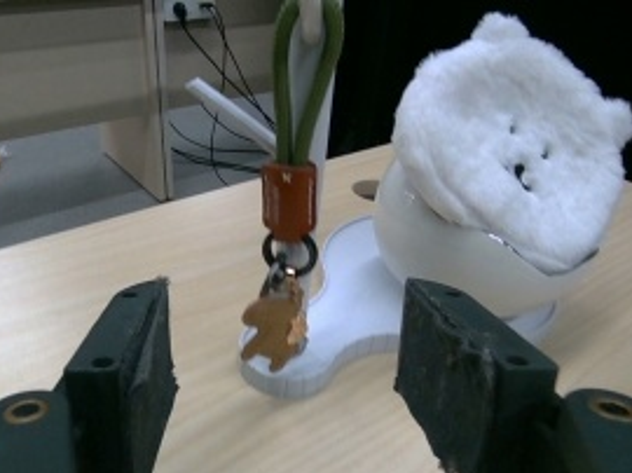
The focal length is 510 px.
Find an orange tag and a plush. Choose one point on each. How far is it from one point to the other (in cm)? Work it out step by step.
Orange tag: at (289, 181), depth ≈ 22.0 cm
Plush: at (513, 134), depth ≈ 28.6 cm
Offset in the image plane ≈ 14.0 cm
Depth offset = 28.6 - 22.0 = 6.6 cm
Straight-line distance = sqrt(offset in the image plane^2 + depth offset^2) = sqrt(14.0^2 + 6.6^2) = 15.5 cm
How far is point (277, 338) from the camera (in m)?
0.26
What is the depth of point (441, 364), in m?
0.09
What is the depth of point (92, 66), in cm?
141.9
